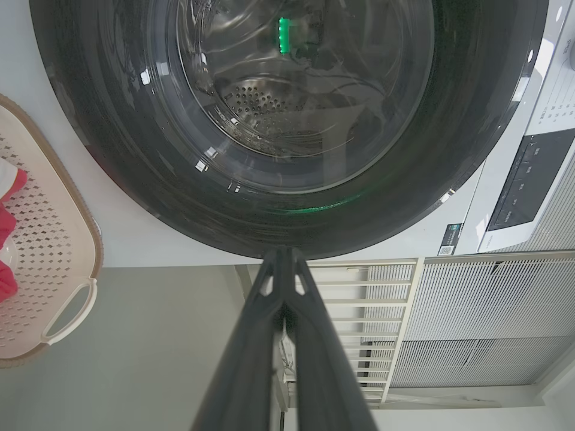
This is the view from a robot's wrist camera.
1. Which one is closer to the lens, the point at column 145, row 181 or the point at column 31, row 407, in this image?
The point at column 145, row 181
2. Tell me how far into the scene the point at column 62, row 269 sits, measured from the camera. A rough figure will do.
Roughly 467 millimetres
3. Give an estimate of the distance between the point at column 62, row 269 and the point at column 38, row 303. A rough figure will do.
Roughly 62 millimetres
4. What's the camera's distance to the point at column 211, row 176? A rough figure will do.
Roughly 427 millimetres
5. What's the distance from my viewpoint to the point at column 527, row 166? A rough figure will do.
Roughly 502 millimetres
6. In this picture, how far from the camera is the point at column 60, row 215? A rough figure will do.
Roughly 439 millimetres
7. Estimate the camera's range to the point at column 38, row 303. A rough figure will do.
Roughly 435 millimetres
